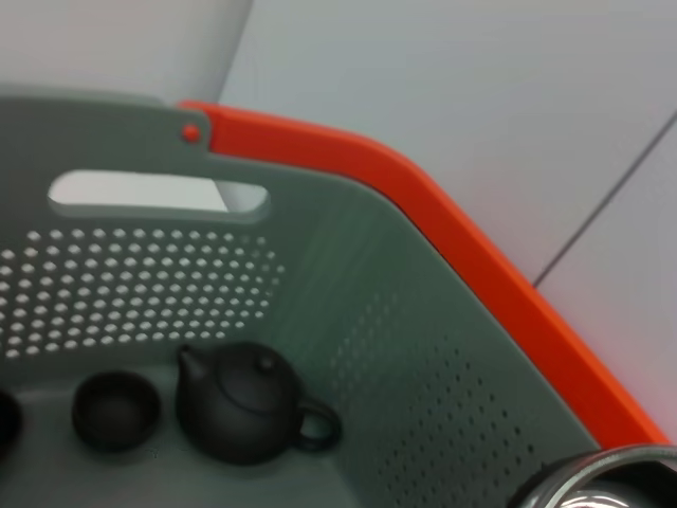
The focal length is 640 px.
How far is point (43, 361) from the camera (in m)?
0.357
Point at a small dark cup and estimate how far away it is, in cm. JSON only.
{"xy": [116, 404], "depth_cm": 36.6}
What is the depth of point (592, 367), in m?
0.290
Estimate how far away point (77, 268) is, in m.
0.327
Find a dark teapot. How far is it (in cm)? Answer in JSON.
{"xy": [243, 406], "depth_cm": 36.5}
